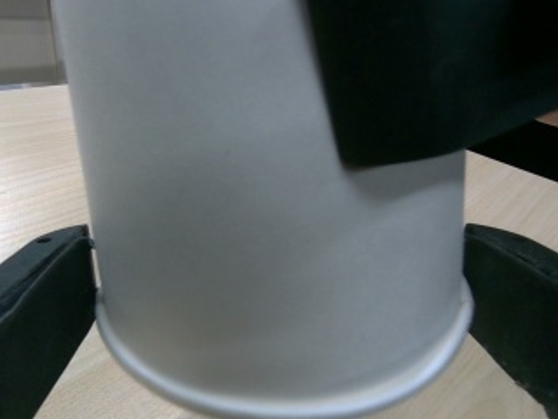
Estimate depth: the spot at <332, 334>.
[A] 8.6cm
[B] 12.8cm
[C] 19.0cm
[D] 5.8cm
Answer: [D]
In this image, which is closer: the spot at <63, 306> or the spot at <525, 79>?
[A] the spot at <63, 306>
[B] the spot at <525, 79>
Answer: [B]
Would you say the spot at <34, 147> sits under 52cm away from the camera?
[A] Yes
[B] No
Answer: [A]
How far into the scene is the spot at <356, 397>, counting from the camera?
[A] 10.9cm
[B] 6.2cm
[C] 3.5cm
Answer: [B]
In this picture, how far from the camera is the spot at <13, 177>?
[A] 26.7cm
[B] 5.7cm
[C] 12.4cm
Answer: [A]
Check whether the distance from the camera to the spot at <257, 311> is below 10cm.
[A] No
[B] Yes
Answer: [B]
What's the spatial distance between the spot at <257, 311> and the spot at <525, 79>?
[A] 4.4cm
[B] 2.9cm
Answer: [A]
